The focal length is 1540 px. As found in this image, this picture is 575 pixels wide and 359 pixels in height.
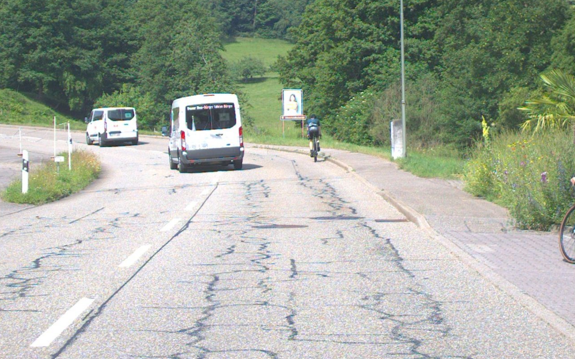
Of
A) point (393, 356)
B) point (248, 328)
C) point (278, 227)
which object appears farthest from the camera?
point (278, 227)

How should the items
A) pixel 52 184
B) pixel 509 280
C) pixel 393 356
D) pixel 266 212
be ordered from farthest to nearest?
pixel 52 184 > pixel 266 212 > pixel 509 280 > pixel 393 356

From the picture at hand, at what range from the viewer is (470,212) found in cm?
2290

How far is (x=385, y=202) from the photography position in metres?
26.7

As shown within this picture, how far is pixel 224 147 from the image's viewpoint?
1869 inches

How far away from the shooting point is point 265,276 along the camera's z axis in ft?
49.0

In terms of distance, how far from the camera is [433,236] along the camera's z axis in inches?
774

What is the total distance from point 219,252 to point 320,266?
1.77 meters

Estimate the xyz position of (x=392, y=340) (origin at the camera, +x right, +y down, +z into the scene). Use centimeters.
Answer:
(73, 111, 1078)

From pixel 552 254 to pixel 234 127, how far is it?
30548 millimetres

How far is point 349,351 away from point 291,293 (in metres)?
3.33

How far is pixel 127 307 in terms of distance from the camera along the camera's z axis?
12529 mm

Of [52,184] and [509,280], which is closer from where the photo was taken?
[509,280]

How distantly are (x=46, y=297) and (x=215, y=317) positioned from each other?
7.13 ft

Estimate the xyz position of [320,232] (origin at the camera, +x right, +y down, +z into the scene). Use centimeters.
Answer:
(44, 70, 2048)

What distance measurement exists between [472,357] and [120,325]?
2.87 meters

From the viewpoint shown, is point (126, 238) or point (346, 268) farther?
point (126, 238)

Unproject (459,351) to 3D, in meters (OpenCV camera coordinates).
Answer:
(1.16, 1.15, 10.39)

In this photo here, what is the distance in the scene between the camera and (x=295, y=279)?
1475 cm

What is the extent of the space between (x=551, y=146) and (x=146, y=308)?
12.6 meters

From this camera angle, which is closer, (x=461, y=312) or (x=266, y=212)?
(x=461, y=312)

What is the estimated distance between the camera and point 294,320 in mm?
11826

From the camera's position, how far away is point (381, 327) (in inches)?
454
